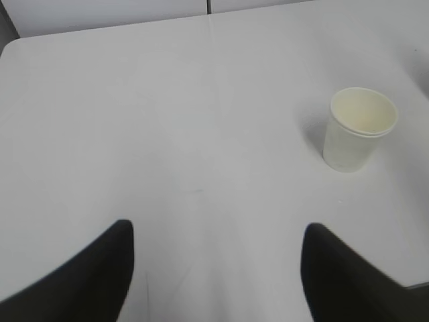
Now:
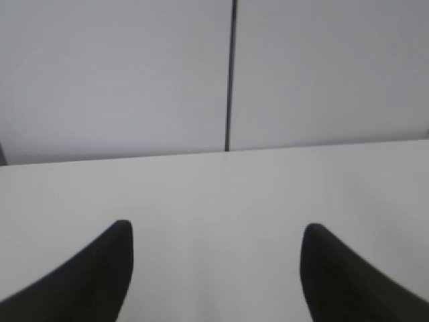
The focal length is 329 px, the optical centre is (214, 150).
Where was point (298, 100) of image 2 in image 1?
out of view
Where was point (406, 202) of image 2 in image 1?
[350, 36]
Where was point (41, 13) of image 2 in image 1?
out of view
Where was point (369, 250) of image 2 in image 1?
[314, 70]
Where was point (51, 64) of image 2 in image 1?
out of view
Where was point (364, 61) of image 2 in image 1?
out of view
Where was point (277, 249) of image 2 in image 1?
[245, 76]
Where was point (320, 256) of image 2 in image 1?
on the gripper
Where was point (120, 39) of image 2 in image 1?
out of view
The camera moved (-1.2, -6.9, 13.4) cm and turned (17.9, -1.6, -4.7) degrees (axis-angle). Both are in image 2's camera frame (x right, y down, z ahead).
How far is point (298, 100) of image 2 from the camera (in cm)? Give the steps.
Same point in image 1: out of view, so can't triangulate
Estimated depth ~ 59.1 cm
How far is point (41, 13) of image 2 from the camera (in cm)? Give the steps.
Same point in image 1: out of view, so can't triangulate
Estimated depth ~ 48.2 cm
